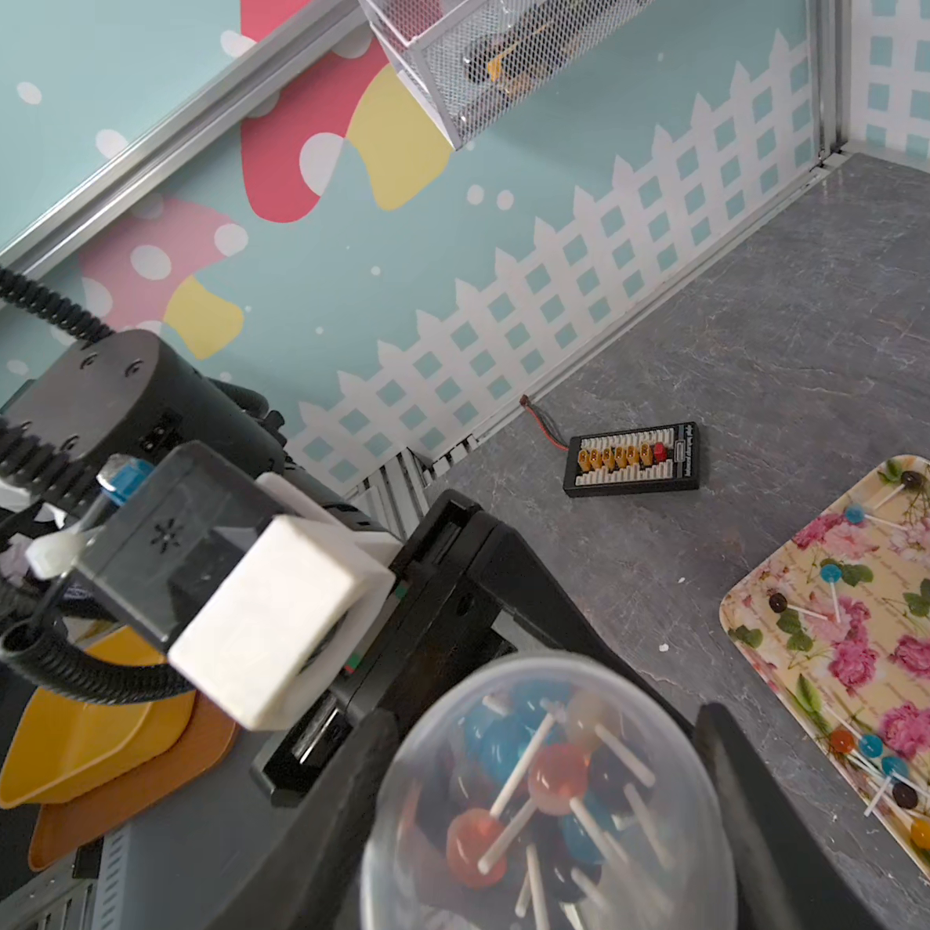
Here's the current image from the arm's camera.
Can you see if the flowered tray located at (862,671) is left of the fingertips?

No.

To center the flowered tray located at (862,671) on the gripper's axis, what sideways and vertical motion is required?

Right 240 mm, down 218 mm.

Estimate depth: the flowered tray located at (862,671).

Approximately 388 mm.

